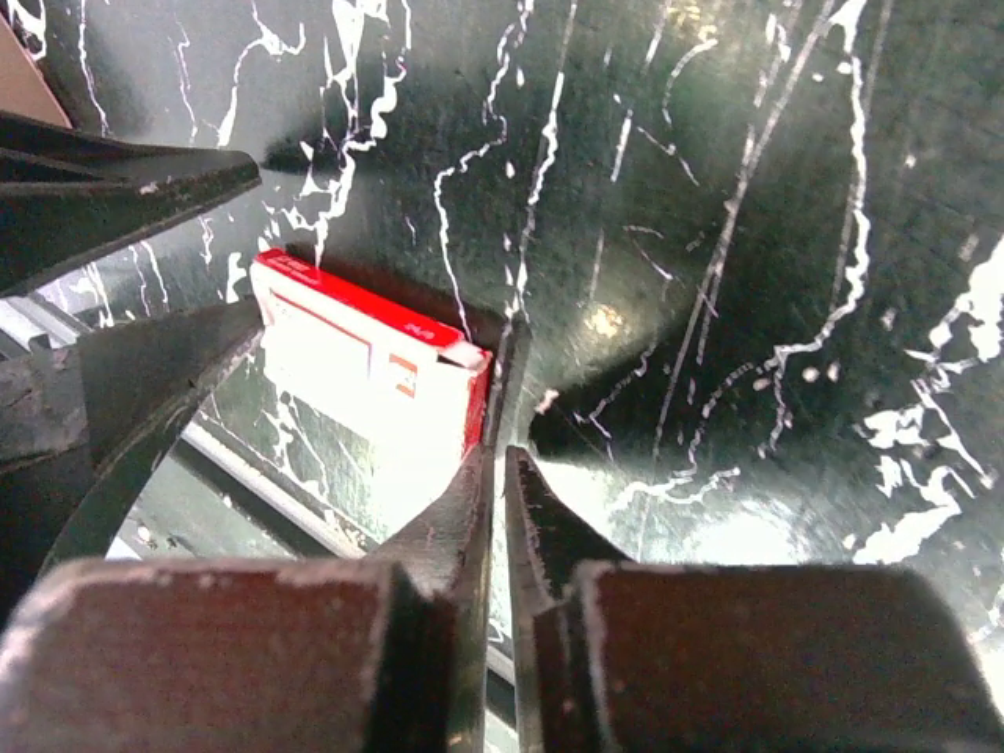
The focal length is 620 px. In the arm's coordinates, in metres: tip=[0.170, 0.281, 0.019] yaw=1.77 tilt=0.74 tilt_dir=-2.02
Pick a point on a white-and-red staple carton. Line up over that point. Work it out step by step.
White-and-red staple carton: at (369, 377)
Where the gripper would land: (500, 463)
Gap right in the picture ≈ -0.039 m
Gap up in the picture ≈ 0.014 m
Picture right, in the arm's axes = (cos(yaw), sin(yaw)) = (cos(1.77), sin(1.77)) = (-0.198, 0.980)
Picture up, in the arm's axes = (-sin(yaw), cos(yaw)) = (-0.980, -0.198)
Move = gap right × picture right + gap up × picture up = -0.039 × (-0.198, 0.980) + 0.014 × (-0.980, -0.198) = (-0.006, -0.041) m
New position = tip + move = (0.170, 0.281) + (-0.006, -0.041) = (0.164, 0.240) m
Length of the move = √((-0.006)² + (-0.041)²) = 0.041 m
Lined up already (within 0.02 m)? 0.041 ≥ 0.02, so no
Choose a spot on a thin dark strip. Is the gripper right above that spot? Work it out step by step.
Thin dark strip: at (505, 377)
Where the gripper would land: (500, 463)
Gap right in the picture ≈ -0.004 m
Gap up in the picture ≈ 0.019 m
Picture right, in the arm's axes = (cos(yaw), sin(yaw)) = (cos(1.77), sin(1.77)) = (-0.198, 0.980)
Picture up, in the arm's axes = (-sin(yaw), cos(yaw)) = (-0.980, -0.198)
Move = gap right × picture right + gap up × picture up = -0.004 × (-0.198, 0.980) + 0.019 × (-0.980, -0.198) = (-0.018, -0.008) m
New position = tip + move = (0.170, 0.281) + (-0.018, -0.008) = (0.152, 0.273) m
Length of the move = √((-0.018)² + (-0.008)²) = 0.01970 m
Lined up (within 0.02 m)? 0.01970 < 0.02, so yes
